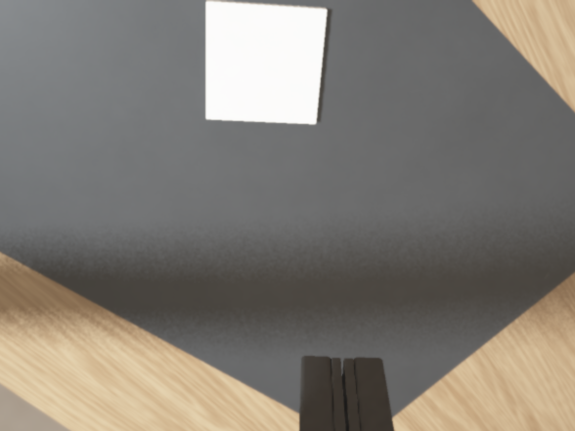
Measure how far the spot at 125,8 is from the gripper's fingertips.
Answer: 271 millimetres.
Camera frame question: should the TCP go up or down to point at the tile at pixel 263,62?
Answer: Up.
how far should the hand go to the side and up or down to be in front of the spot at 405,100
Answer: 51 millimetres right; 1 millimetre up.
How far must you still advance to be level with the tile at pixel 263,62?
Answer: 249 millimetres.
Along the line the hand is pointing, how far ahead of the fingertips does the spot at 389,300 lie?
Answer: 279 millimetres.
